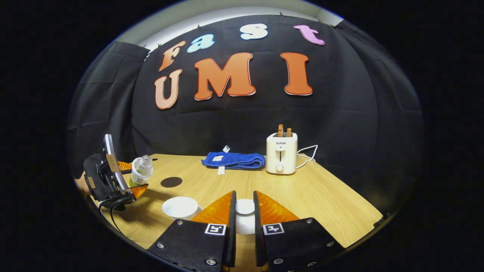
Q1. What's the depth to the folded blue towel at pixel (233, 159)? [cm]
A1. 58.1 centimeters

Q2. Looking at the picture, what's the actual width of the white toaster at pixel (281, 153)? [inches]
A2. 4.4 inches

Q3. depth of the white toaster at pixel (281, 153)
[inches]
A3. 16.4 inches

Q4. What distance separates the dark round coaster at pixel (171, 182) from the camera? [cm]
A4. 39.4 centimeters

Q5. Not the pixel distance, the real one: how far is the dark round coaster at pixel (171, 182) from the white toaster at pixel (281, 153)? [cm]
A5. 44.6 centimeters

